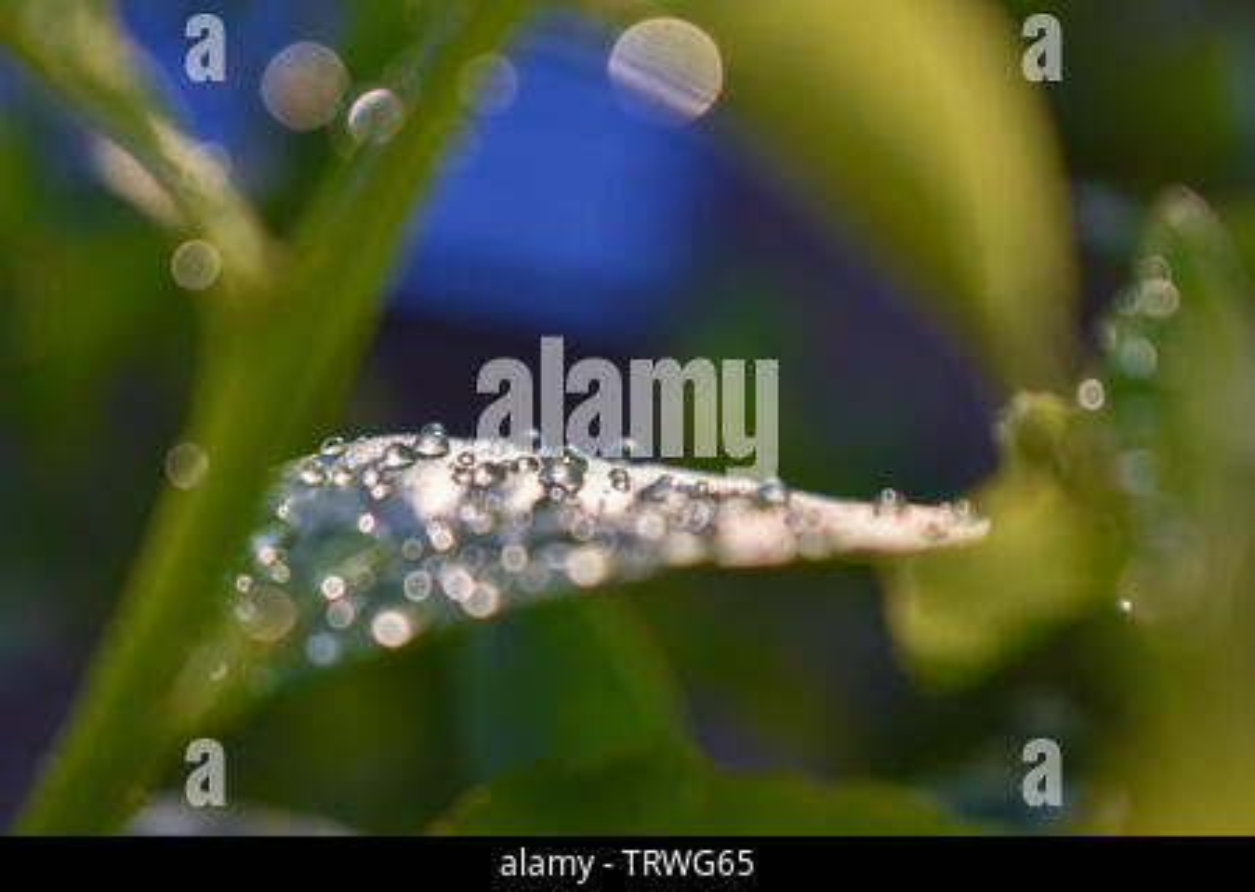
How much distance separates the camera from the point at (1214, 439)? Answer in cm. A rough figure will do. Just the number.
14
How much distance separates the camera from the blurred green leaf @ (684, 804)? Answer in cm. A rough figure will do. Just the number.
13
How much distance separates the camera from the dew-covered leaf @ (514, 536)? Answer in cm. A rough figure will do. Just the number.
13
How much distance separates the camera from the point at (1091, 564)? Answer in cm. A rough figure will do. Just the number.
15
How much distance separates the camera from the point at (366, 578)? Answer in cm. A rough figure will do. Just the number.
14
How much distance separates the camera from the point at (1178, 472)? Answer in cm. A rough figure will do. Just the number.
14
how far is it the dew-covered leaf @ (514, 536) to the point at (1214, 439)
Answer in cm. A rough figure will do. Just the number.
4
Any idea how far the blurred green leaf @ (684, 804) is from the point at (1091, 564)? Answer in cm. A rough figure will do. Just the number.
3
